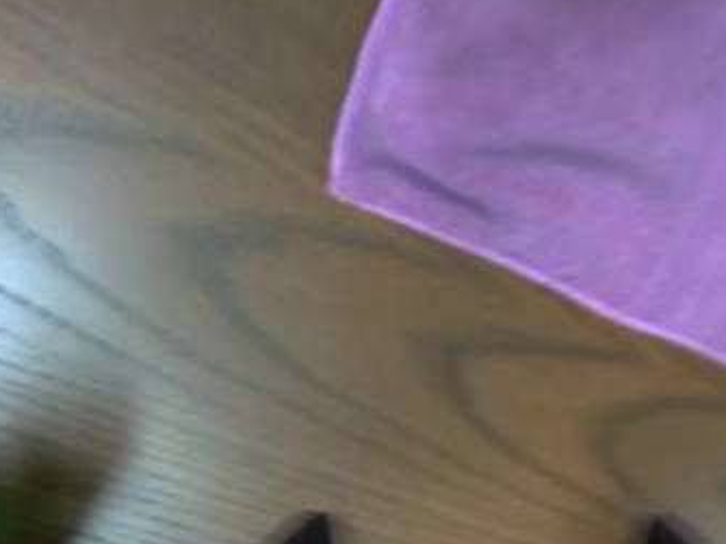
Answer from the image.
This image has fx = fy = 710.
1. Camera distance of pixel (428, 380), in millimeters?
316 millimeters, roughly.
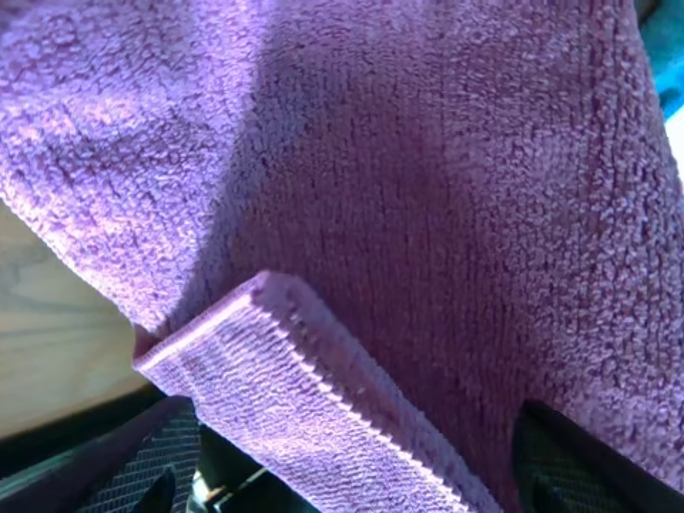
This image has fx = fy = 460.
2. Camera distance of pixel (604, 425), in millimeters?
118 millimeters, roughly.
